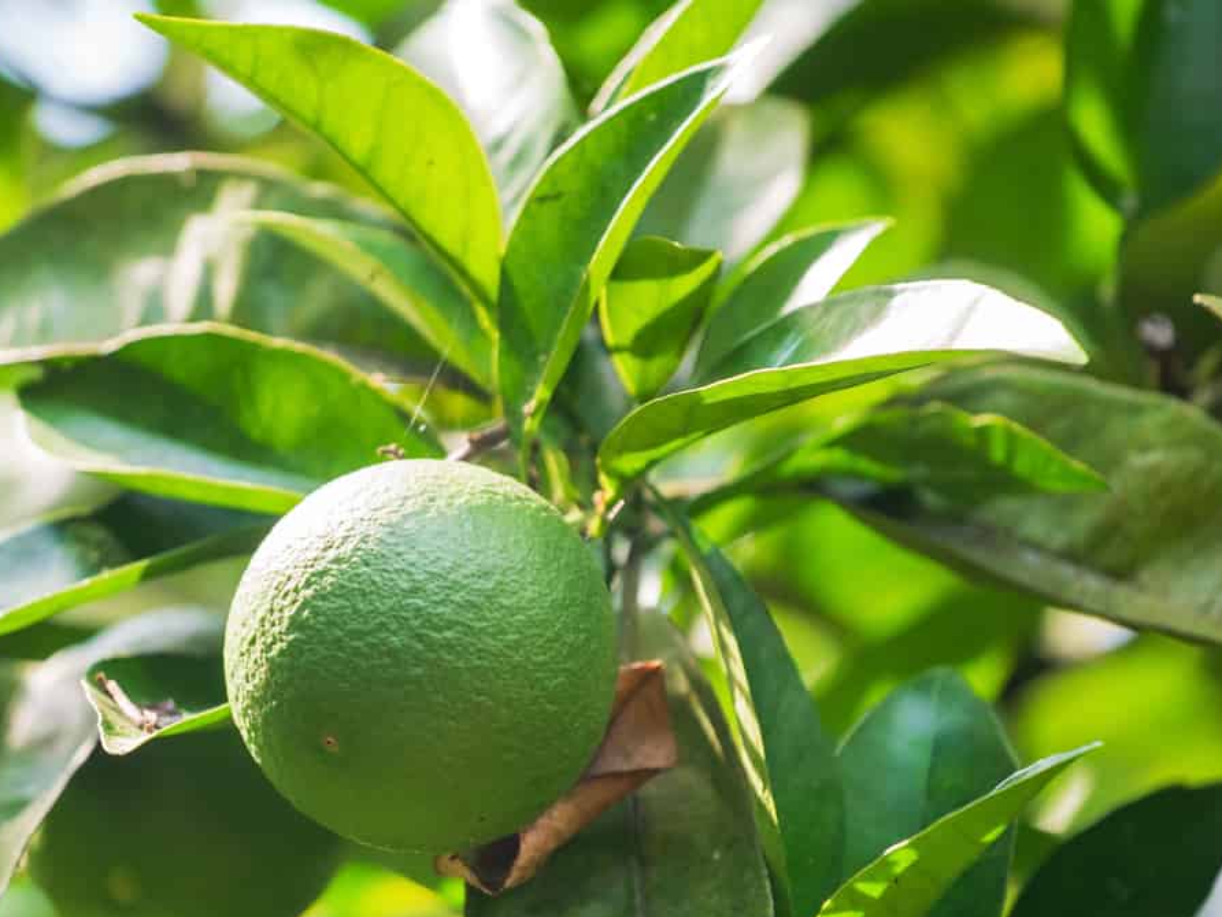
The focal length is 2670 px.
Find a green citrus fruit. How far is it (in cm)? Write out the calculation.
Location: (421, 657)
Edges: (341, 831), (503, 476)
Apparent size = sqrt((503 - 341)**2 + (831 - 476)**2) = 390 px
Real size ~ 5.5 cm
Distance = focal length * real size / apparent size = 2670 * 5.5 / 390 = 37.7 cm
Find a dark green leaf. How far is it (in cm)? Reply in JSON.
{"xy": [104, 278], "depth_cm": 51.1}
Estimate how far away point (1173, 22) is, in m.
0.513
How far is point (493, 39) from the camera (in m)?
0.480
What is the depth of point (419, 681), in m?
0.374
